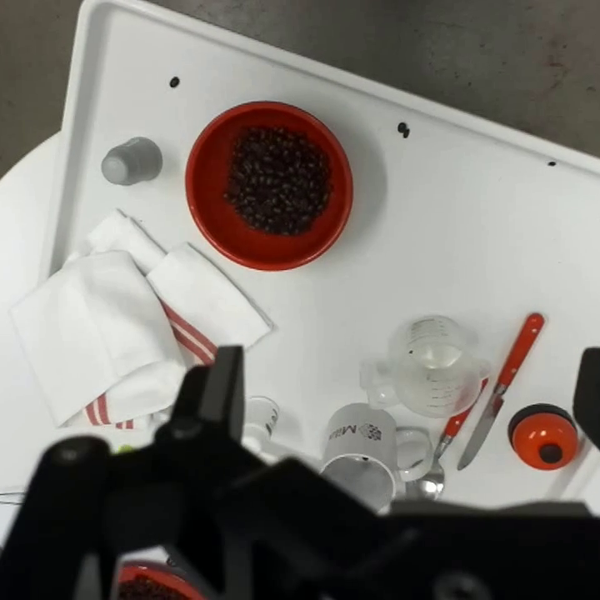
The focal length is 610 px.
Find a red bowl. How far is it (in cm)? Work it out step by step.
Position in the image: (267, 252)
Edge pixels: (269, 102), (269, 270)
Span in pixels = 270 - 102 = 168 px
Physical span ≈ 16.0 cm
Distance = focal length * physical span / span in pixels = 610 * 16.0 / 168 = 58.1 cm
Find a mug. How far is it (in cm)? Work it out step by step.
Position in the image: (371, 444)
Edge pixels: (326, 433), (415, 479)
Span in pixels = sqrt((415 - 326)^2 + (479 - 433)^2) = 100 px
Physical span ≈ 11.2 cm
Distance = focal length * physical span / span in pixels = 610 * 11.2 / 100 = 68.3 cm
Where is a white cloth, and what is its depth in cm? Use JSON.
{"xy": [115, 326], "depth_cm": 64.5}
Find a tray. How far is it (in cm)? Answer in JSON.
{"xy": [508, 227], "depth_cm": 60.9}
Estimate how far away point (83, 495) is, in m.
0.097
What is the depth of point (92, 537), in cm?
8.8
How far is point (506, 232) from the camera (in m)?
0.611
